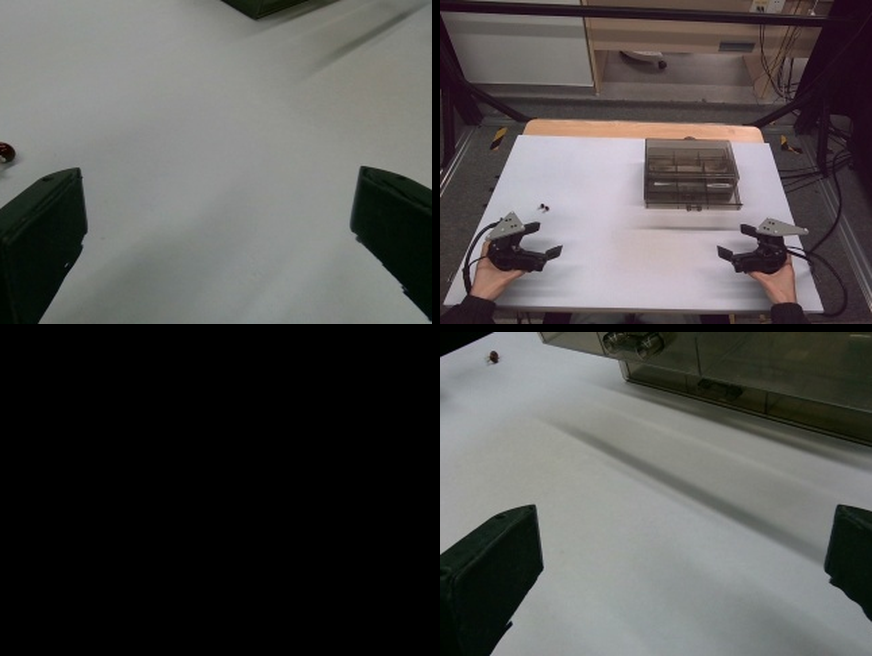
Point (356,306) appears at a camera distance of 6 inches.
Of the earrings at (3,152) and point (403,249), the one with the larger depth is the earrings at (3,152).
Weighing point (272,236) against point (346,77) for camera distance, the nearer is point (272,236).
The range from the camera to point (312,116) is 9 inches.
